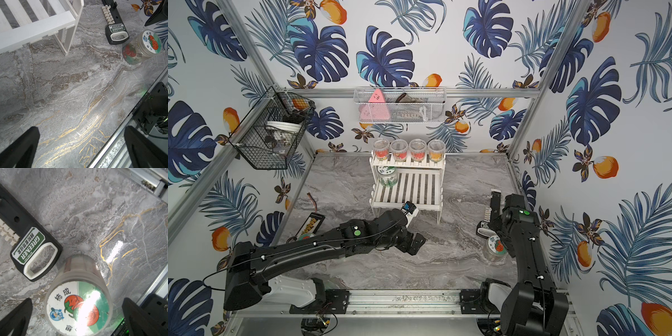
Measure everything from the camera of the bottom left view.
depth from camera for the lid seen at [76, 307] ~11 cm.
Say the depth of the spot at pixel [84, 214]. ~18 cm.
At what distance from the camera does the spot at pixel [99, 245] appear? ~19 cm.
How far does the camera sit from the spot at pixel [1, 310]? ~22 cm.
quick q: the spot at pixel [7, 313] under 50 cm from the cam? Yes.
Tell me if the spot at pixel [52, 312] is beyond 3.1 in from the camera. Yes.
